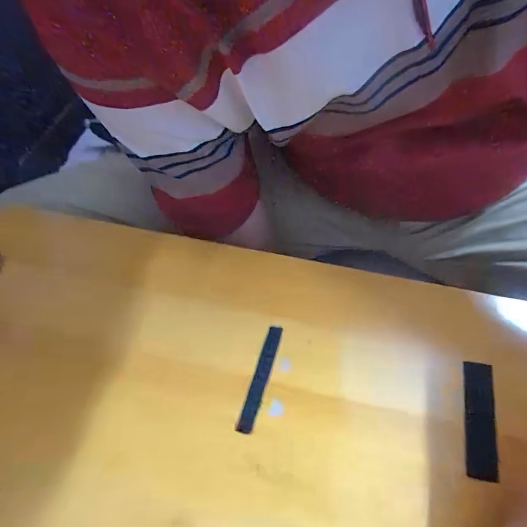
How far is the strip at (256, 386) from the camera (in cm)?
25.0
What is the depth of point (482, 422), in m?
0.234
